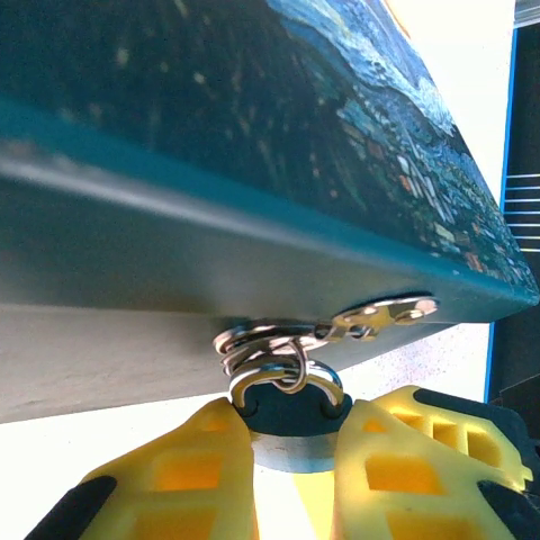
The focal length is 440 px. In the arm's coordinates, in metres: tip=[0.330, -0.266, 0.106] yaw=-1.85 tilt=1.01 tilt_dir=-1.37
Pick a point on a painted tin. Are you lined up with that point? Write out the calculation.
Painted tin: pixel (210, 114)
Spot straight below the gripper: (171, 391)
Offset right in the picture ≈ -0.044 m, after correcting for the viewing angle (in raw pixels, the point is right of the landing spot)
Offset up in the picture ≈ 0.052 m
Picture right, in the arm's axes = (cos(yaw), sin(yaw)) = (cos(-1.85), sin(-1.85)) = (-0.276, -0.961)
Picture up, in the arm's axes = (-sin(yaw), cos(yaw)) = (0.961, -0.276)
Move = offset right × picture right + offset up × picture up = -0.044 × (-0.276, -0.961) + 0.052 × (0.961, -0.276) = (0.062, 0.028) m
Target = tip + move = (0.330, -0.266) + (0.062, 0.028) = (0.392, -0.238) m
Length of the move = √(0.062² + 0.028²) = 0.068 m
Lined up (within 0.02 m)? 0.068 ≥ 0.02, so no
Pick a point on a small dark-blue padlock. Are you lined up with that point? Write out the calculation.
Small dark-blue padlock: pixel (284, 407)
Spot straight below the gripper: (171, 391)
Offset right in the picture ≈ -0.007 m, after correcting for the viewing angle (in raw pixels, the point is right of the landing spot)
Offset up in the picture ≈ 0.007 m, after correcting for the viewing angle (in raw pixels, the point is below the landing spot)
Picture right, in the arm's axes = (cos(yaw), sin(yaw)) = (cos(-1.85), sin(-1.85)) = (-0.276, -0.961)
Picture up, in the arm's axes = (-sin(yaw), cos(yaw)) = (0.961, -0.276)
Move = offset right × picture right + offset up × picture up = -0.007 × (-0.276, -0.961) + 0.007 × (0.961, -0.276) = (0.009, 0.005) m
Target = tip + move = (0.330, -0.266) + (0.009, 0.005) = (0.339, -0.261) m
Length of the move = √(0.009² + 0.005²) = 0.010 m
Lined up (within 0.02 m)? 0.010 < 0.02, so yes
